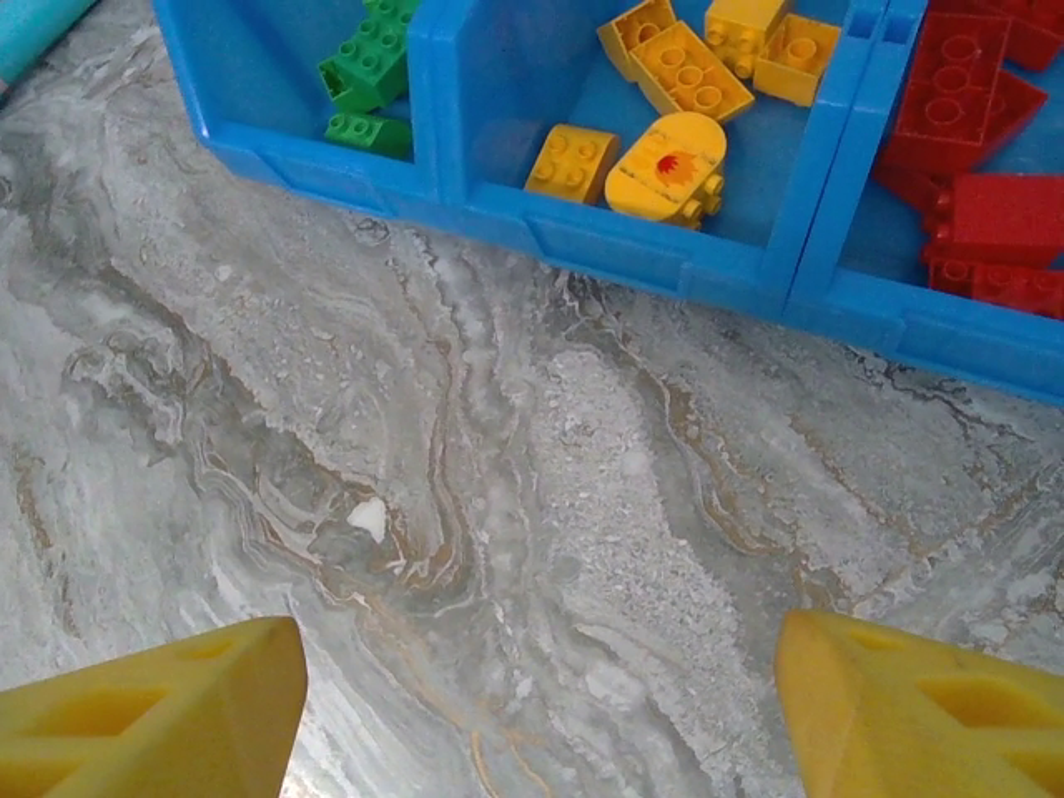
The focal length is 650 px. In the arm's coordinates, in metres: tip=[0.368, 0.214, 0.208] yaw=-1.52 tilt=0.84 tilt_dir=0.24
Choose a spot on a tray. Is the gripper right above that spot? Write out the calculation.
Tray: pixel (665, 258)
Going straight down, the gripper lands at: (636, 654)
Error right in the picture ≈ 0.028 m
Error up in the picture ≈ 0.148 m
Picture right, in the arm's axes = (cos(yaw), sin(yaw)) = (cos(-1.52), sin(-1.52)) = (0.051, -0.999)
Picture up, in the arm's axes = (-sin(yaw), cos(yaw)) = (0.999, 0.051)
Move = error right * picture right + error up * picture up = 0.028 * (0.051, -0.999) + 0.148 * (0.999, 0.051) = (0.149, -0.020) m
Goal = tip + move = (0.368, 0.214) + (0.149, -0.020) = (0.517, 0.194) m
Length of the move = sqrt(0.149^2 + (-0.020)^2) = 0.150 m
Lined up (within 0.02 m)? 0.150 >= 0.02, so no
